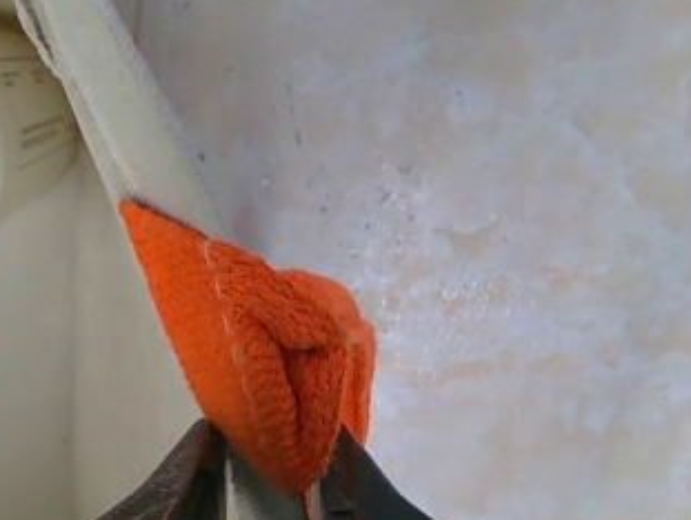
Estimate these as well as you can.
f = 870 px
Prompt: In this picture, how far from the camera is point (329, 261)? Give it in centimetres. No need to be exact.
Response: 35

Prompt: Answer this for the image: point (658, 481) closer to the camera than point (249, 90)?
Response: no

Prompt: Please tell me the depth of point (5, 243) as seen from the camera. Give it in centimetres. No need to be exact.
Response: 34

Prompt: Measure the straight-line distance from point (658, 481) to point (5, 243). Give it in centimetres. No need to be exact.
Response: 30

